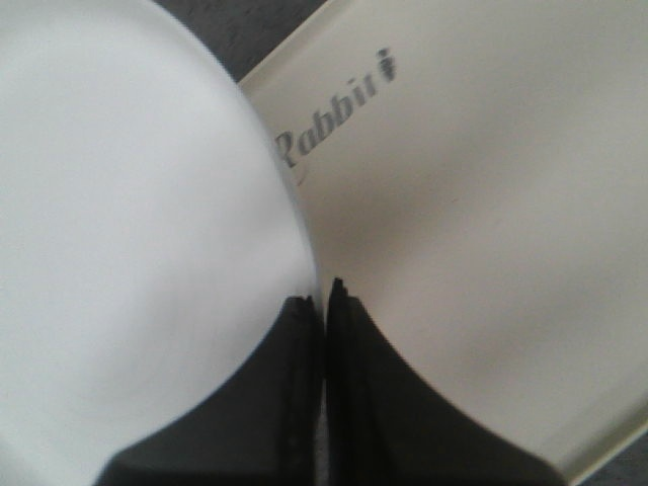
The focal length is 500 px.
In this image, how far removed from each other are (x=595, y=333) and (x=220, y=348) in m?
0.170

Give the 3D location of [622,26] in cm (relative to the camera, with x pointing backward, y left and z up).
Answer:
(-24.6, -14.6, 9.5)

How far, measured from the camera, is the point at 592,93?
24.4 centimetres

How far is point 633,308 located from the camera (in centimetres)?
22.5

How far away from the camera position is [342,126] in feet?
0.894

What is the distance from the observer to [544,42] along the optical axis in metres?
0.254

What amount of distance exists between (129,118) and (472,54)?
18.1 centimetres

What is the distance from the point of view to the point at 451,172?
0.847 feet

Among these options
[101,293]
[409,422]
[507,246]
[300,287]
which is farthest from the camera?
[507,246]

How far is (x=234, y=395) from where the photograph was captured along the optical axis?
0.073m

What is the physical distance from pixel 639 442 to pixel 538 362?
5.3 centimetres

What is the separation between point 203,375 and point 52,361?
6.2 cm

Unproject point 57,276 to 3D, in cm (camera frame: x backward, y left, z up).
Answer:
(-17.5, 9.3, -2.0)

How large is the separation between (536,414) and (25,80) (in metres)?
0.248

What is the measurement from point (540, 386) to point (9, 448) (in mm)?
224

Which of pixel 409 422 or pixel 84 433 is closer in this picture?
pixel 409 422

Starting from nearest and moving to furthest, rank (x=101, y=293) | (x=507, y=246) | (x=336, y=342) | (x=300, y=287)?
(x=336, y=342)
(x=300, y=287)
(x=101, y=293)
(x=507, y=246)

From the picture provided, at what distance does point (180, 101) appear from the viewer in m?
0.155

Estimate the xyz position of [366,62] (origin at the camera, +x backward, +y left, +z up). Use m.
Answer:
(-0.273, -0.023, 0.087)

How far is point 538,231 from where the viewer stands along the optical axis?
9.55 inches

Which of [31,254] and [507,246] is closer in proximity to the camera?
[31,254]

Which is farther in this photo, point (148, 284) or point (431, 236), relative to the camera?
point (431, 236)

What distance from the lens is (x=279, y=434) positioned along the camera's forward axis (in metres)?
0.062
